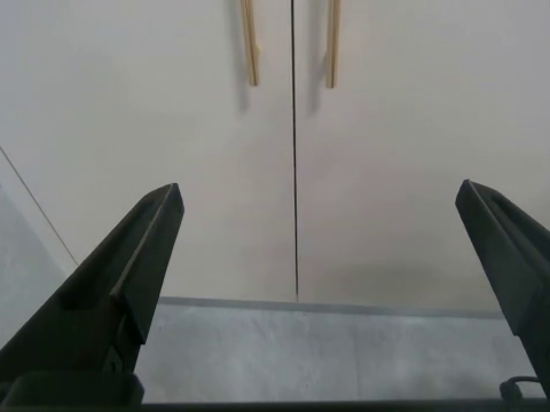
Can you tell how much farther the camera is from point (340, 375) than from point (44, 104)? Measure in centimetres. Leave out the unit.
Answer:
23.1
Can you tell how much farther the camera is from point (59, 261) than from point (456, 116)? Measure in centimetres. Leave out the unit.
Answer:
25.6
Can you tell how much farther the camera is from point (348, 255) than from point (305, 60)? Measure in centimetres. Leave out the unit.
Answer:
19.6
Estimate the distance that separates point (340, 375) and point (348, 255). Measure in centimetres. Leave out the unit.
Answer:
26.1
